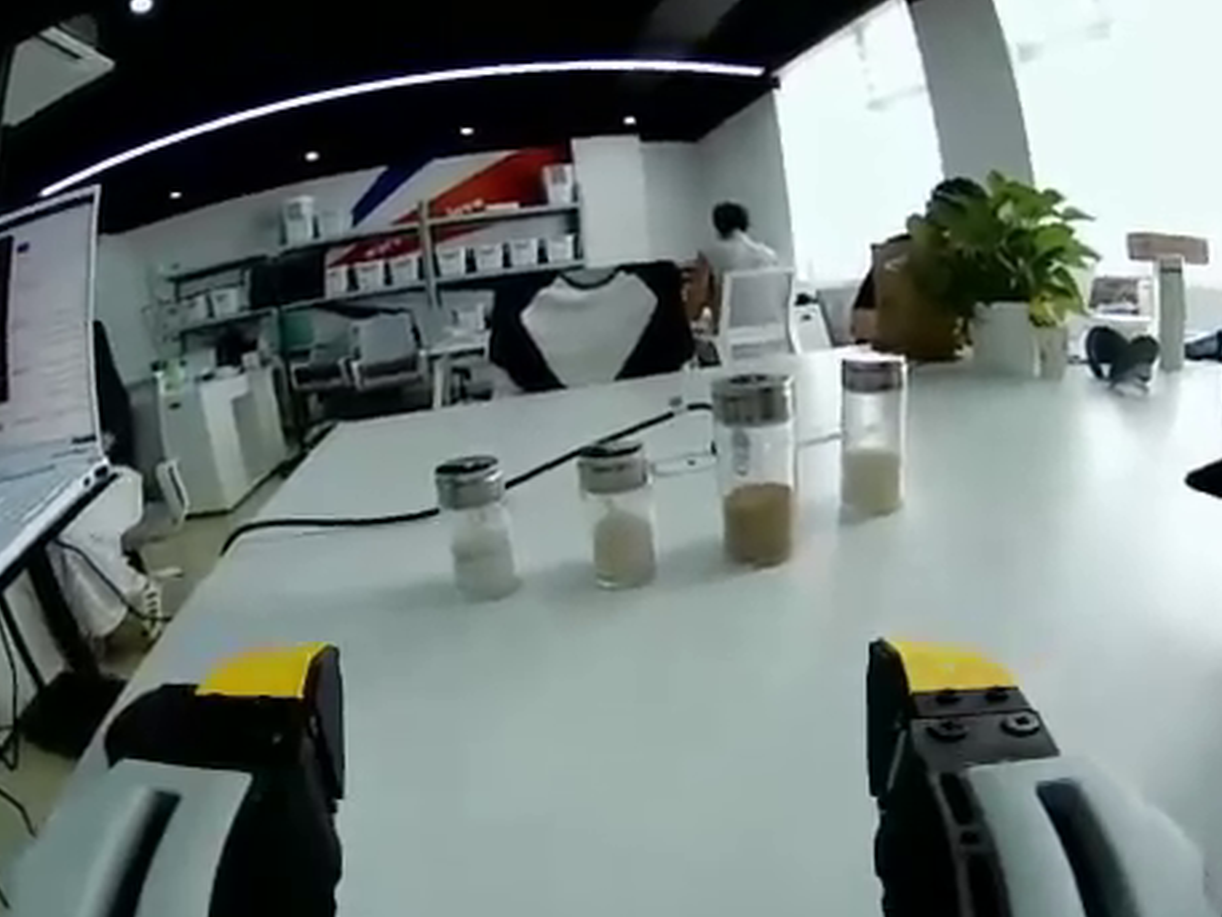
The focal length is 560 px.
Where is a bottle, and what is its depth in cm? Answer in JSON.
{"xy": [747, 405], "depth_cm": 33.9}
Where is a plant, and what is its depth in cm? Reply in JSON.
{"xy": [998, 244], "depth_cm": 75.1}
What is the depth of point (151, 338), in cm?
418.0
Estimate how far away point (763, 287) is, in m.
2.544
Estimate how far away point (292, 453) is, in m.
3.756
